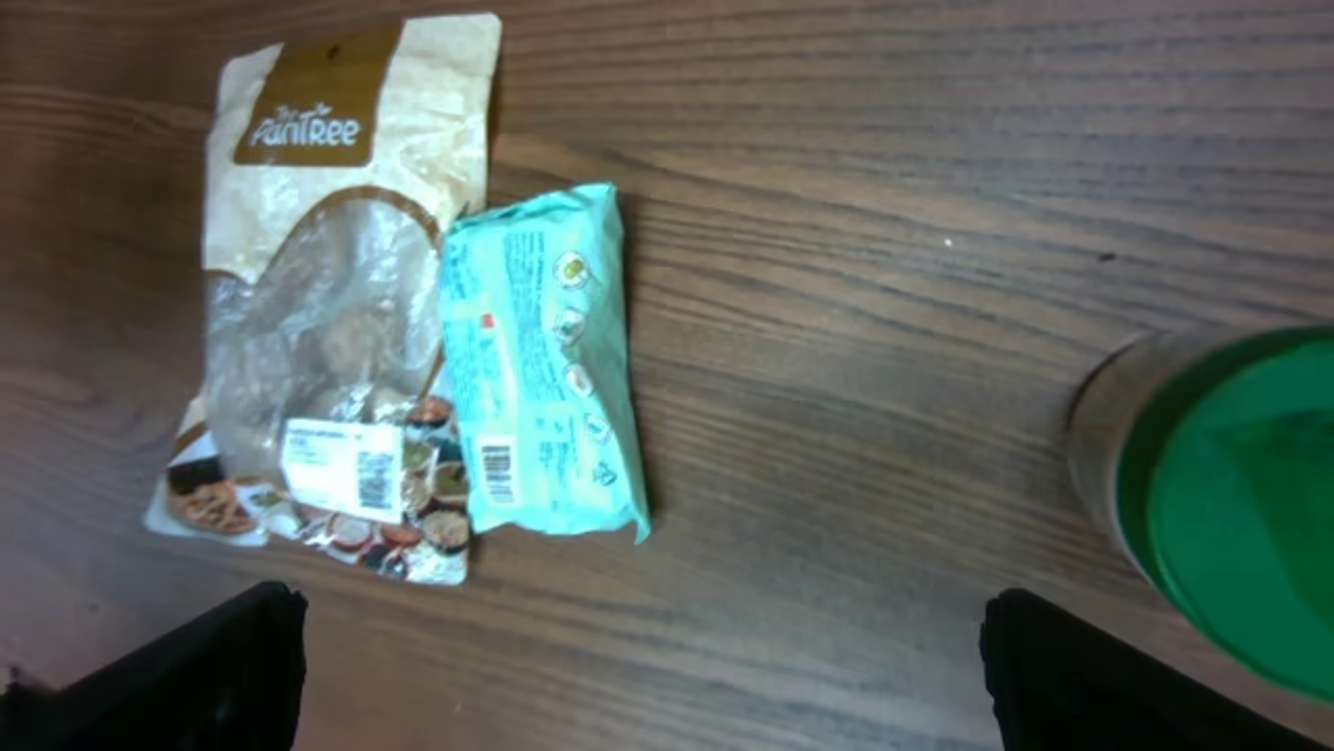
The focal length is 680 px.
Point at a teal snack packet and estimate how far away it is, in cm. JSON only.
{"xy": [530, 270], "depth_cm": 22.9}
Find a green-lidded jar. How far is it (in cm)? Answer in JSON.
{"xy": [1201, 418], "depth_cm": 12.1}
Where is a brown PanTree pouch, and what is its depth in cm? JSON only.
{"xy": [317, 441], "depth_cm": 26.9}
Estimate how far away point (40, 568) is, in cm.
41.0
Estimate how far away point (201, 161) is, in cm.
33.5
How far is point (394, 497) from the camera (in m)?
0.267
